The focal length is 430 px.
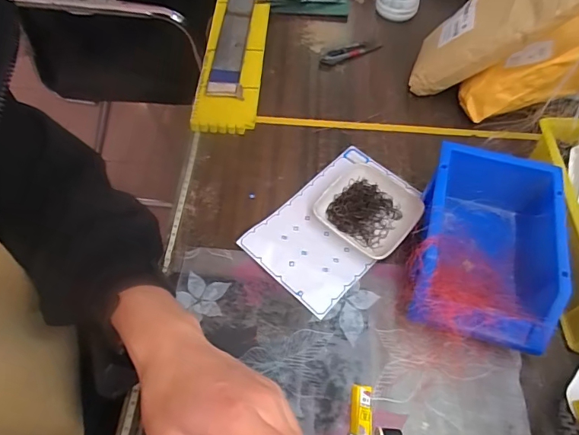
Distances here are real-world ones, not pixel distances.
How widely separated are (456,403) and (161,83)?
32.13 inches

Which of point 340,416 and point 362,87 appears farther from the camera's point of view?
point 362,87

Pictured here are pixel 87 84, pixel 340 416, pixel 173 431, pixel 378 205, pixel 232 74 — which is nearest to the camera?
pixel 173 431

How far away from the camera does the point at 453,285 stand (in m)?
0.387

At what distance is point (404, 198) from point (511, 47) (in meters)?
0.207

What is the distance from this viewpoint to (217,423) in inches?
8.89

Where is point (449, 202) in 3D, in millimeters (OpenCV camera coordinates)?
(187, -18, 502)

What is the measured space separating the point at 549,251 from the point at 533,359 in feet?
0.349

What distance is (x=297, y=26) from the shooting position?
0.662 m

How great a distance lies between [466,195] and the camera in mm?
491

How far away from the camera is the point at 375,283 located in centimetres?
44.0

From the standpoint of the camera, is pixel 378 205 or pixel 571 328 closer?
pixel 571 328

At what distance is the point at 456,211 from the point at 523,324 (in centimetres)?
15.4

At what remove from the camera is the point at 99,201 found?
374 mm

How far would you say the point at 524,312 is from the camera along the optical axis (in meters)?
0.378

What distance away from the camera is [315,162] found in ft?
1.723

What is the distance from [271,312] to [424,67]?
38.3cm

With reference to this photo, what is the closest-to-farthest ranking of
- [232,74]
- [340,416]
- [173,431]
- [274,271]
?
[173,431], [340,416], [274,271], [232,74]

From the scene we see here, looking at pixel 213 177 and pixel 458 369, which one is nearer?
pixel 458 369

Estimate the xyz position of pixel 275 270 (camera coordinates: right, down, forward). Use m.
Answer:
(-0.015, 0.055, 0.440)

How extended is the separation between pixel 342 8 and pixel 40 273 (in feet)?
1.929

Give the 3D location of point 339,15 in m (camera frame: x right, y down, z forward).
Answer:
(0.080, -0.323, 0.683)

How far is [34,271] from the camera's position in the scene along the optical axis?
35.0 centimetres
